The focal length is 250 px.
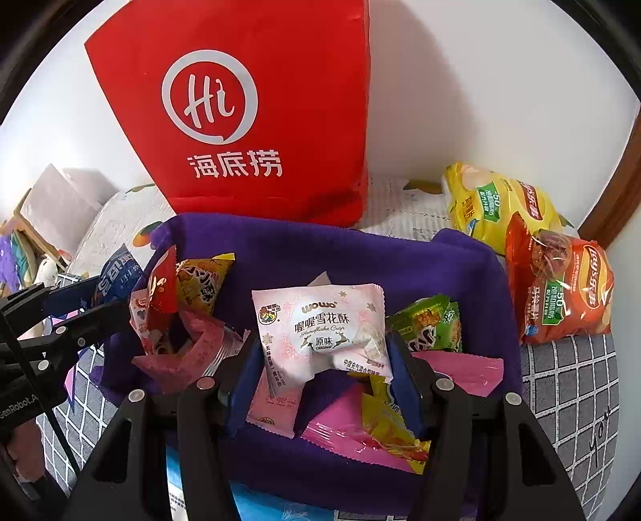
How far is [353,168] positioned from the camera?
180mm

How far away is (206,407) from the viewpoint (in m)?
0.065

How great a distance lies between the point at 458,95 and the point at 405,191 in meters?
0.143

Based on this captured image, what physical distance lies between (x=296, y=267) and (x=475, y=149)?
0.886ft

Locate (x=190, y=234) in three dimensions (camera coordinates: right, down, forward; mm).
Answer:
(-144, -41, 234)

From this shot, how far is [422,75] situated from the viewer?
0.607 ft

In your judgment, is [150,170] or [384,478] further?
[150,170]

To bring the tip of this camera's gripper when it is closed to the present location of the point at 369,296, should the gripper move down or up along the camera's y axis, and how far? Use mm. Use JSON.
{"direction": "up", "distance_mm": 25}

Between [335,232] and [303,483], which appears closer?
[303,483]

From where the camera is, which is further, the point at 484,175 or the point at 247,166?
the point at 484,175

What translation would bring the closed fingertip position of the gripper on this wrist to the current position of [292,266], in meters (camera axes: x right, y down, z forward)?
(-0.031, -0.043, 0.094)

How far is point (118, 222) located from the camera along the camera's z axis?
0.994 ft

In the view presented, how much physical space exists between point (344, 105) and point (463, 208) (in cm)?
16.3

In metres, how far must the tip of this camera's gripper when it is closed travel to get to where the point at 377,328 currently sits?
0.034

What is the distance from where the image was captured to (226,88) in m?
0.121

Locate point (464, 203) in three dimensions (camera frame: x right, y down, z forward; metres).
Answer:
(0.144, -0.072, 0.221)

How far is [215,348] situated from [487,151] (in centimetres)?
36.6

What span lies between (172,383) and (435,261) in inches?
8.84

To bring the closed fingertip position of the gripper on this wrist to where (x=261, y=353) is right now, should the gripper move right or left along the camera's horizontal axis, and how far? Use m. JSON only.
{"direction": "left", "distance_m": 0.029}

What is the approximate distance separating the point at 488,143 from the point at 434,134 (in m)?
0.076

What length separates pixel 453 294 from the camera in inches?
7.49

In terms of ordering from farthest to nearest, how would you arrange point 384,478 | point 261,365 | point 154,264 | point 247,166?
point 154,264 > point 247,166 > point 384,478 > point 261,365

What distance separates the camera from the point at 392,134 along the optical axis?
0.848 feet

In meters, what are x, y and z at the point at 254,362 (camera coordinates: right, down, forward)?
(-0.029, 0.037, 0.095)

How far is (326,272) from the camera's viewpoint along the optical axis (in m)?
0.218

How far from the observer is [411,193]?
0.285 metres

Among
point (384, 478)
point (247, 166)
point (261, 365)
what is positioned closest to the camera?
point (261, 365)
